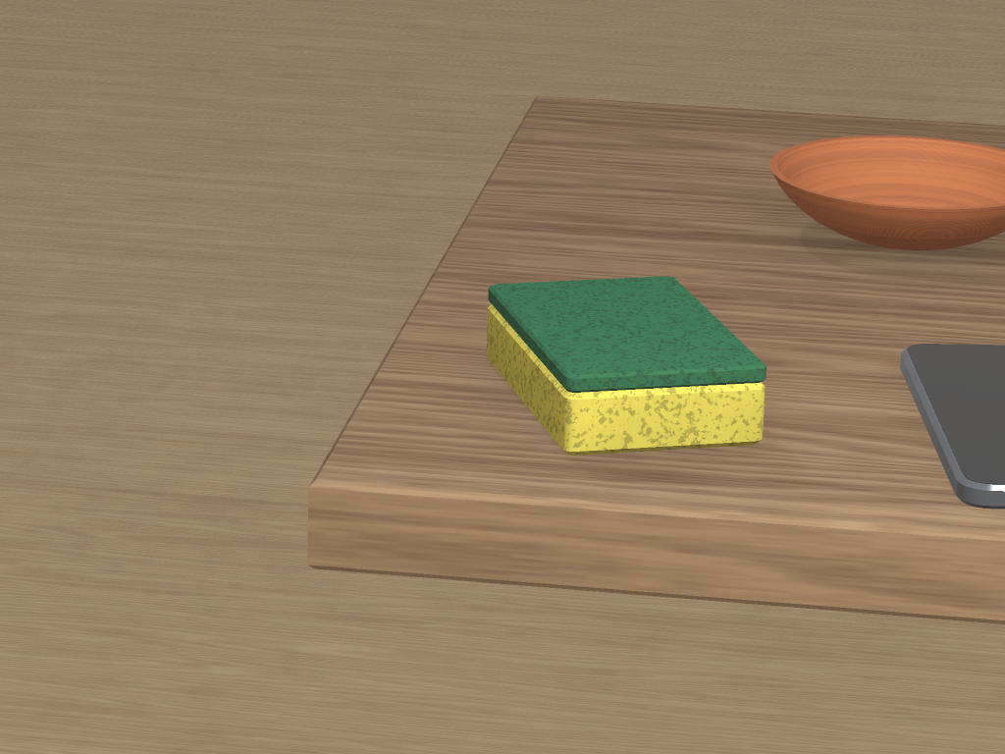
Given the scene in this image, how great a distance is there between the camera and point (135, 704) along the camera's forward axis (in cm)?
308.2

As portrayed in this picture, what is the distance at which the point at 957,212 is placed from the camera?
140.6 centimetres

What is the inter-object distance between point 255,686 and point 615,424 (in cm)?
196.0

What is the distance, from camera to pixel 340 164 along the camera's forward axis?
15.630ft

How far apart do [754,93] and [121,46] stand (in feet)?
3.02

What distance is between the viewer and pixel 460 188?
15.312 feet

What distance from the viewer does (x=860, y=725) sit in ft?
10.12

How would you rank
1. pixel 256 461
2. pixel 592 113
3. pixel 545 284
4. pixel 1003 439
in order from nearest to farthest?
pixel 1003 439 → pixel 545 284 → pixel 592 113 → pixel 256 461

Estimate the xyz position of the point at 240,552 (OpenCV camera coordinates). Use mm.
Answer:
(-242, 162, 3426)

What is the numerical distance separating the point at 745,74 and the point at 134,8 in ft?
3.14

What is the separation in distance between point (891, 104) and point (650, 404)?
401.4cm

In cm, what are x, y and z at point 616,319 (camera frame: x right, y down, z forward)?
(3.8, -1.9, 124.7)

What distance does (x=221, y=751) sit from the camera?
299.6cm

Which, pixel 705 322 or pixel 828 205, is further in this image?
pixel 828 205

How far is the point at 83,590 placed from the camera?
10.902 ft

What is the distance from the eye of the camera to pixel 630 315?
4.107ft

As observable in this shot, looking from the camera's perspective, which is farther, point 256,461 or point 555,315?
point 256,461

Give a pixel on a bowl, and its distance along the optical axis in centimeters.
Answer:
(899,184), 149.9 centimeters
